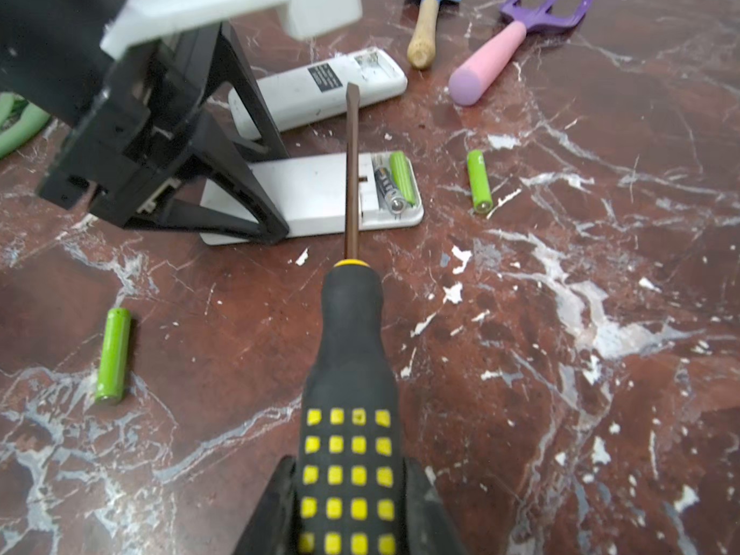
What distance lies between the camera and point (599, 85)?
11.38 inches

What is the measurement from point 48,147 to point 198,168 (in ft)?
0.739

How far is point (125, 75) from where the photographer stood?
0.115 metres

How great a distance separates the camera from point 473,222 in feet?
0.707

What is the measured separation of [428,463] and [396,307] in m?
0.067

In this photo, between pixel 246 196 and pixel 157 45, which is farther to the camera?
pixel 246 196

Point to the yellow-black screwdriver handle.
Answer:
(349,387)

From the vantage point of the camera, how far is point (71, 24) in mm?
115

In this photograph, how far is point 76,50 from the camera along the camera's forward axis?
0.390 ft

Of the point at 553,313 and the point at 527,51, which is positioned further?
the point at 527,51

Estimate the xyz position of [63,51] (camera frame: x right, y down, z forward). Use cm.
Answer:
(-10.7, -7.4, 11.8)

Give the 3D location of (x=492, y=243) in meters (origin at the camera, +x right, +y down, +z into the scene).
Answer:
(0.067, -0.018, 0.207)

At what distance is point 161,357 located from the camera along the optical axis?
0.171 metres

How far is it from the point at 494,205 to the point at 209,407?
18.5 cm

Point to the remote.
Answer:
(309,197)

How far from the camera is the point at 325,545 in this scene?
0.212ft

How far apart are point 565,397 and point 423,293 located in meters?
0.073

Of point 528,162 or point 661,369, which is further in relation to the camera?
point 528,162

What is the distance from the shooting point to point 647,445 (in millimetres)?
152
